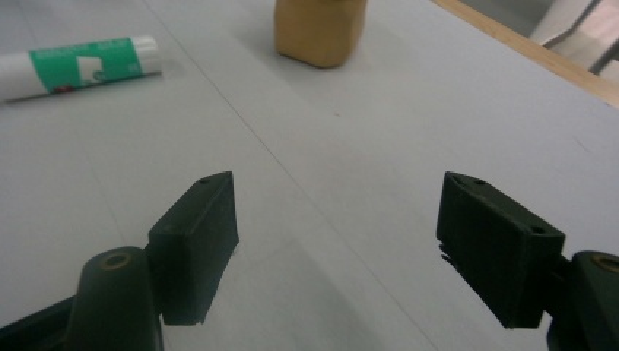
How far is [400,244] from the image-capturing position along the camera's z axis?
0.571ft

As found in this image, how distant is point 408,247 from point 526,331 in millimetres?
66

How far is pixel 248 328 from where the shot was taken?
0.138 metres

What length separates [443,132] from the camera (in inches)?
9.32

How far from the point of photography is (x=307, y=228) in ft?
0.563

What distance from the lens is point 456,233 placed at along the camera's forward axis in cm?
9.1

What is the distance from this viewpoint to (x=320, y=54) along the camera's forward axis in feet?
0.828

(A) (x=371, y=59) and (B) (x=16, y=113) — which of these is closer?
(B) (x=16, y=113)

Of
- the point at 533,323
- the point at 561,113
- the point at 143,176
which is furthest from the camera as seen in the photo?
the point at 561,113

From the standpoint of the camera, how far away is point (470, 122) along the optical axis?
0.249 metres

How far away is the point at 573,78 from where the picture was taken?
0.338 meters

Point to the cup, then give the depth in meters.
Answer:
(318,29), 0.237 meters

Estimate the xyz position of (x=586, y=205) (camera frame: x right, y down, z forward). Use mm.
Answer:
(187, 20, 212)

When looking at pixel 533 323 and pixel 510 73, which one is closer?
pixel 533 323

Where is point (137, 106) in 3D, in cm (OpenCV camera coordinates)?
(-11.4, -4.6, 21.0)

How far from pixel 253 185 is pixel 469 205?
0.408 ft

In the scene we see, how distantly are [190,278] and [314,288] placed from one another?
0.310 feet

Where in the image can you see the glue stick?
(79, 66)

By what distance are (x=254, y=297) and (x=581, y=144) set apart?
278 mm
